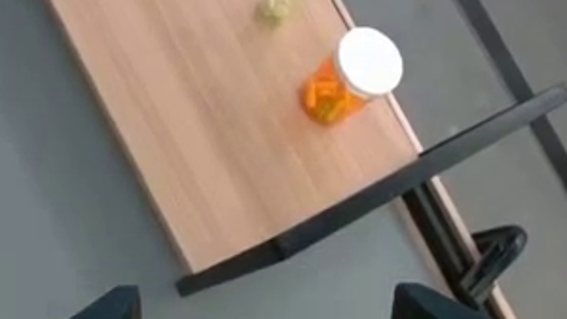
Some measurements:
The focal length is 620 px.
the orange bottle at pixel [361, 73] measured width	35 mm.
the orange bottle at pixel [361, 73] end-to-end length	73 mm.
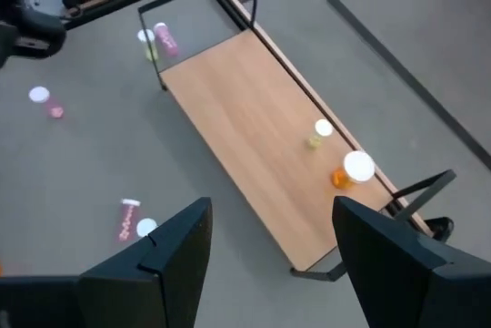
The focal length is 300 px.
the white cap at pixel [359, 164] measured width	42 mm.
